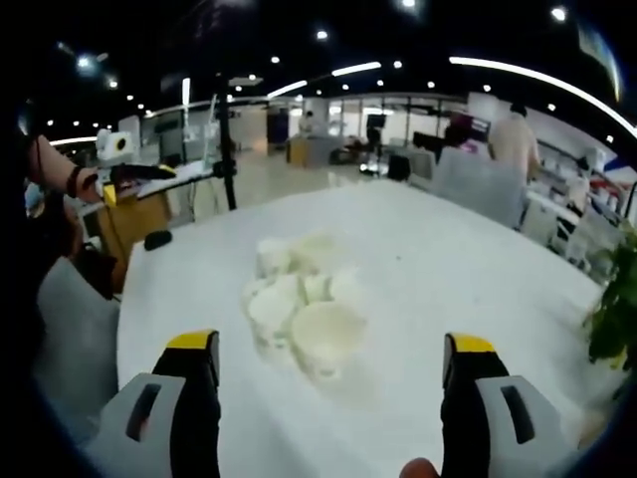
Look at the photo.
Not the pixel distance, the real one: how far is pixel (470, 325) from pixel (186, 142)? Answer in a sentence.
Answer:
distance from pixel (470, 325) to pixel (186, 142) is roughly 649 centimetres
How far would I have to move to get from pixel (361, 93) to pixel (356, 123) in a straight line? Answer in a sentence.
Answer:
Going straight from pixel (361, 93) to pixel (356, 123) covers 103 centimetres.
is pixel (356, 123) nearer to camera compared to pixel (412, 401)
Answer:
Nope
Depth reading at pixel (361, 93)? Answer in a sentence.
Answer:
From the viewpoint of this photo, pixel (361, 93) is 497 centimetres away.
Give me the range from the camera to pixel (470, 325). Answer in a sentence.
Answer:
Seen from the camera, pixel (470, 325) lies at a depth of 28 centimetres.
am i right that pixel (159, 210) is further from camera than pixel (186, 142)
Answer:
Nope
Looking at this photo, what's the depth of pixel (247, 159)? Answer in a sentence.
Answer:
Pixel (247, 159) lies at roughly 538 centimetres from the camera.
